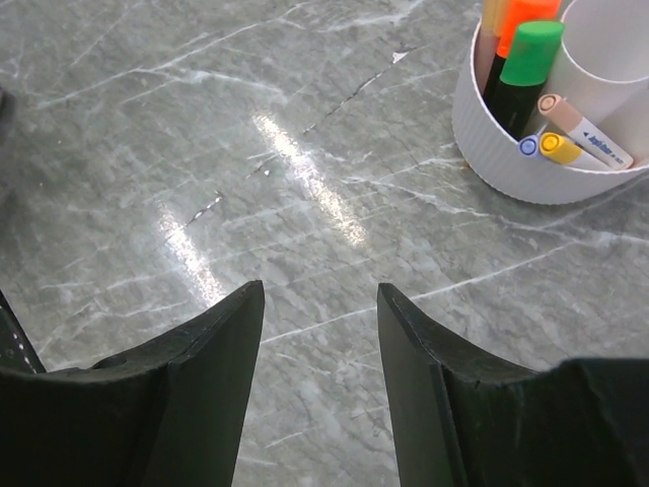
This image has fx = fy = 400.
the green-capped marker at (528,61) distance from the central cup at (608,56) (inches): 2.2
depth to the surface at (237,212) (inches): 13.8
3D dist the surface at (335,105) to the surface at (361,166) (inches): 2.5
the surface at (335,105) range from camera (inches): 14.2
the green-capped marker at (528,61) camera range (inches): 9.1
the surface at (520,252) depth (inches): 12.6
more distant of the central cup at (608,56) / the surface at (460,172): surface at (460,172)
